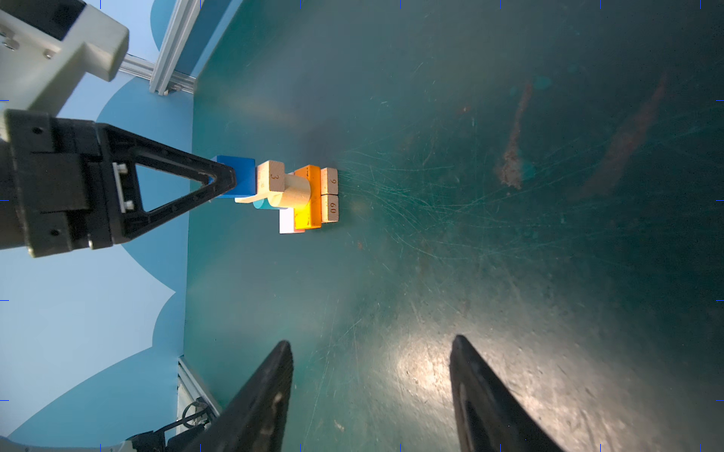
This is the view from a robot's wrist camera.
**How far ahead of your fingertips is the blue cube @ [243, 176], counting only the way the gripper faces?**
13.9 cm

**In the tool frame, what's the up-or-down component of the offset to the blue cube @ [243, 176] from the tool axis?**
Up by 1.4 cm

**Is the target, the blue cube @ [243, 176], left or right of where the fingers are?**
Left

